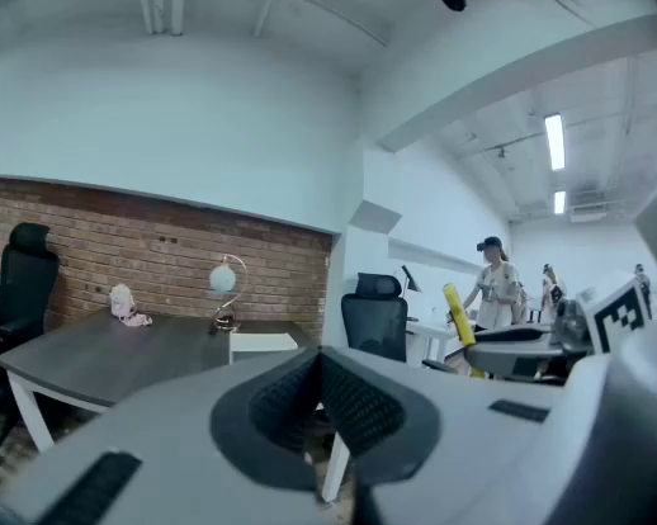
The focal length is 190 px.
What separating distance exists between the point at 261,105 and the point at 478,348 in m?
1.593

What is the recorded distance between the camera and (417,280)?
79.01 inches

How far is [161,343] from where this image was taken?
0.585 meters

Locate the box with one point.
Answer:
[261, 341]

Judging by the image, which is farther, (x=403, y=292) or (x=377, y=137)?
(x=403, y=292)

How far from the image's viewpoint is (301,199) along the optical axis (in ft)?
3.937

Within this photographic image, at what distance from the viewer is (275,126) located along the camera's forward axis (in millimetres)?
1105

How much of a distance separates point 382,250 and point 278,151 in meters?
1.039

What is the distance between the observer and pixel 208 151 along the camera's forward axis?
0.899m

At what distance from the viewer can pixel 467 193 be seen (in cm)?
258.8

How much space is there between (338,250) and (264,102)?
1206 mm

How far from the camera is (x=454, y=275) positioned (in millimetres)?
2521

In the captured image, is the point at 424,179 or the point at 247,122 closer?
the point at 247,122

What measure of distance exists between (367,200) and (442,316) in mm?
1985

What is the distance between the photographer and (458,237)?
226.8 centimetres

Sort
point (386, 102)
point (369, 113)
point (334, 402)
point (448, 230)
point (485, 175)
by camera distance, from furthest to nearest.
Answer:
1. point (485, 175)
2. point (448, 230)
3. point (369, 113)
4. point (386, 102)
5. point (334, 402)

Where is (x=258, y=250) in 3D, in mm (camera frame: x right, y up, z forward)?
(-455, 76, 1189)

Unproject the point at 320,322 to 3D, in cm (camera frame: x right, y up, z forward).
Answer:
(-6.0, -45.4, 140.6)
